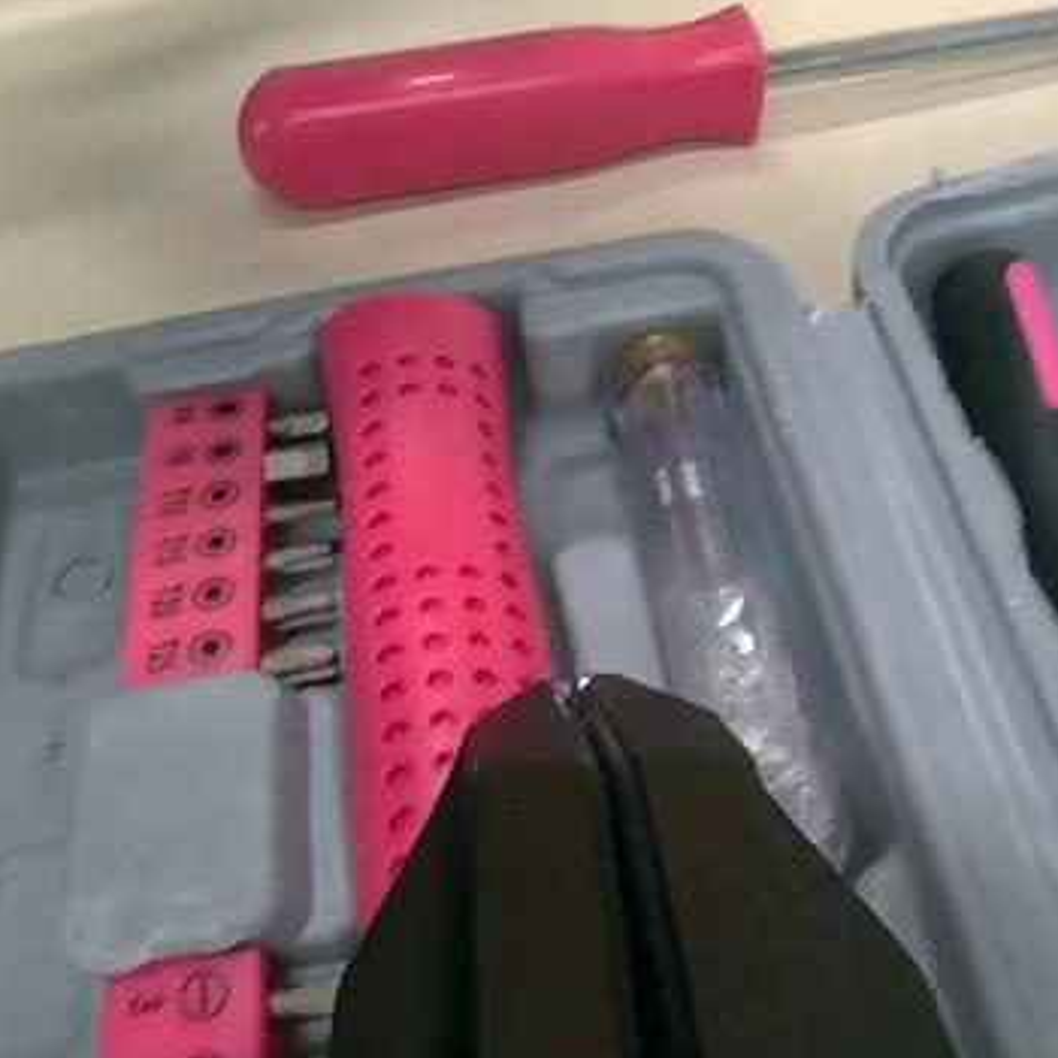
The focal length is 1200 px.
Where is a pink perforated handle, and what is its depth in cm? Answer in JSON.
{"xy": [442, 609], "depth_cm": 12.6}
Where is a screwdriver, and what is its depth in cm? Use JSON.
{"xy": [355, 131], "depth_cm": 19.4}
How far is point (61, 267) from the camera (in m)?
0.202
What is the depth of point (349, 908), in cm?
11.6
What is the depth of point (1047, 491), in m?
0.128
